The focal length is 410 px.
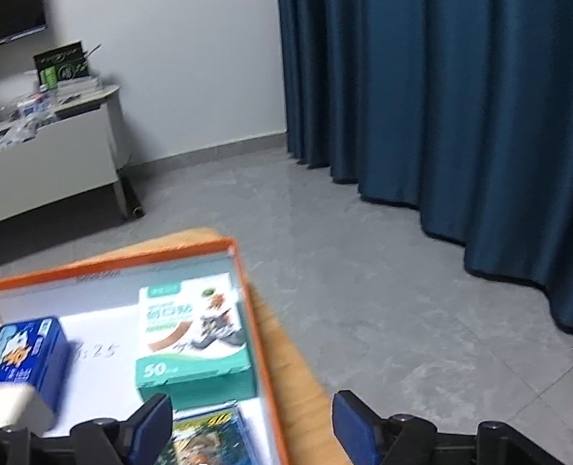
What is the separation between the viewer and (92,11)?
1322 millimetres

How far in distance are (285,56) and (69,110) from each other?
2.864 ft

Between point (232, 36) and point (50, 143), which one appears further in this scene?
point (232, 36)

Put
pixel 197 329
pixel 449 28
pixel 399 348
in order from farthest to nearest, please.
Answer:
1. pixel 449 28
2. pixel 399 348
3. pixel 197 329

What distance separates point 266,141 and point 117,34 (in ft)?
2.70

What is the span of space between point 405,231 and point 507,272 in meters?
0.35

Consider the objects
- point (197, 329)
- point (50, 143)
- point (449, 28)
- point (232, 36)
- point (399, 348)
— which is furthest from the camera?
point (232, 36)

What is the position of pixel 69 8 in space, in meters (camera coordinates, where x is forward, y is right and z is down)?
(1.273, -0.793, -0.910)

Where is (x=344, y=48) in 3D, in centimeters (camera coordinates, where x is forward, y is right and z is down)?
(131.6, 20.3, -63.5)

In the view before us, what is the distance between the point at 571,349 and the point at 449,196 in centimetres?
52.9

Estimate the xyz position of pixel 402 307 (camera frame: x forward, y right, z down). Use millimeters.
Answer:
(931, 272, 168)

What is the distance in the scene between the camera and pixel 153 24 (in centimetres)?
145.1

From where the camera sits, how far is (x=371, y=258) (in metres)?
1.12

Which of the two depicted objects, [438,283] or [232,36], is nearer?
[438,283]

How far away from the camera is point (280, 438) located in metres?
0.18

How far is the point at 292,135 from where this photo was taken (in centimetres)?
174.9

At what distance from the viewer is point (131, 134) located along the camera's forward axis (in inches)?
64.50

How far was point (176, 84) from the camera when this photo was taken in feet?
5.29

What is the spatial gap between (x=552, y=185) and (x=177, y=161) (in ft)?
4.77

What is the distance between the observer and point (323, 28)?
142.7cm

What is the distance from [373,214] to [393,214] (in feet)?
0.23

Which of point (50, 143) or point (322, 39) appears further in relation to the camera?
point (322, 39)

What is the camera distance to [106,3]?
133.1 cm
